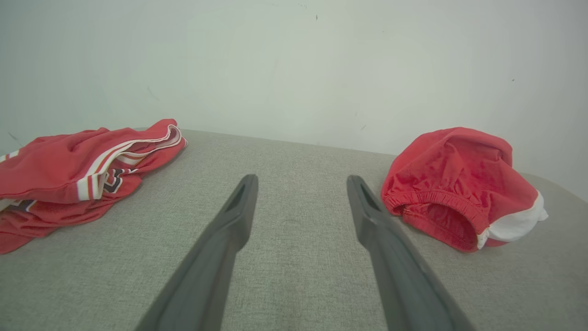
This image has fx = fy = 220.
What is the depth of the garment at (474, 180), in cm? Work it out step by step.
True span ≈ 13.8 cm
Opposite edges: (443, 242), (497, 137)
Apparent span = √((497 − 443)² + (242 − 137)²) = 118 px
Distance = focal length × true span ÷ apparent span = 220 × 13.8 ÷ 118 = 25.7 cm
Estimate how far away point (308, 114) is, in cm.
64.1
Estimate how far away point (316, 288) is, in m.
0.202
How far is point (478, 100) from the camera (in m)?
0.624
